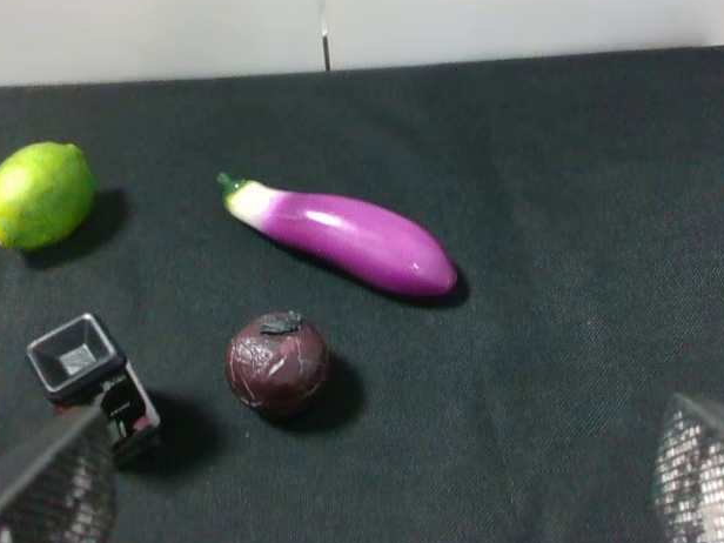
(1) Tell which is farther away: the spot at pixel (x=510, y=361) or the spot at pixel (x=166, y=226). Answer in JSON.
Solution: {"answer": "spot at pixel (x=166, y=226)"}
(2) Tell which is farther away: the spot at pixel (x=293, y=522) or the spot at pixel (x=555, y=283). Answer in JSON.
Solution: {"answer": "spot at pixel (x=555, y=283)"}
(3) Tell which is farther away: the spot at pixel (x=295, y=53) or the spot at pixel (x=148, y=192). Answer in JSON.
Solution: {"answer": "spot at pixel (x=295, y=53)"}
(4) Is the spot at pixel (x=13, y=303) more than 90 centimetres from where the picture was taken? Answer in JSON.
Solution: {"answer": false}
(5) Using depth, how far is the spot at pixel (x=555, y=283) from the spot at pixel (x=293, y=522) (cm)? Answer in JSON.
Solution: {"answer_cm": 23.0}
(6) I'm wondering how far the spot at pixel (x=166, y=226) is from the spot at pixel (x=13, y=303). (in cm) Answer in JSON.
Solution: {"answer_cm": 11.4}
